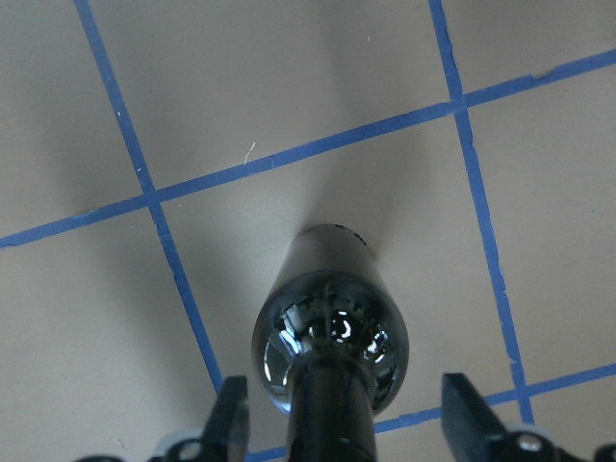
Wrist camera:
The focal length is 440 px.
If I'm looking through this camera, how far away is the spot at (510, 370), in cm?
About 36.2 cm
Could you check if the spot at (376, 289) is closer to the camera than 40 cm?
Yes
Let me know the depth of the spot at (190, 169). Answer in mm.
About 341 mm
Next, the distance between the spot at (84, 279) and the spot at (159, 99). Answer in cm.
About 15.9 cm
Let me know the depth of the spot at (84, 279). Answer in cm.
About 36.3 cm
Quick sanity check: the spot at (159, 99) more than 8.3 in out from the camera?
Yes
